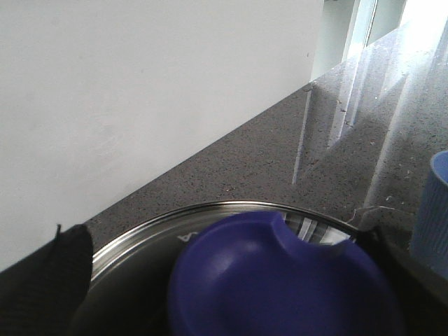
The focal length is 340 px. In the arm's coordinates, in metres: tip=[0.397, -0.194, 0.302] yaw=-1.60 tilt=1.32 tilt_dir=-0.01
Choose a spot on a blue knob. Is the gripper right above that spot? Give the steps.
Blue knob: pixel (280, 281)
Spot straight below the gripper: (223, 252)
Error right in the picture: about 0.017 m
Error up in the picture: about -0.014 m
Picture right, in the arm's axes = (cos(yaw), sin(yaw)) = (cos(-1.60), sin(-1.60)) = (-0.029, -1.000)
Picture up, in the arm's axes = (-sin(yaw), cos(yaw)) = (1.000, -0.029)
Move = error right * picture right + error up * picture up = 0.017 * (-0.029, -1.000) + (-0.014) * (1.000, -0.029) = (-0.014, -0.017) m
Goal = tip + move = (0.397, -0.194) + (-0.014, -0.017) = (0.383, -0.211) m
Length of the move = sqrt((-0.014)^2 + (-0.017)^2) = 0.022 m
Lined up (within 0.02 m)? 0.022 >= 0.02, so no
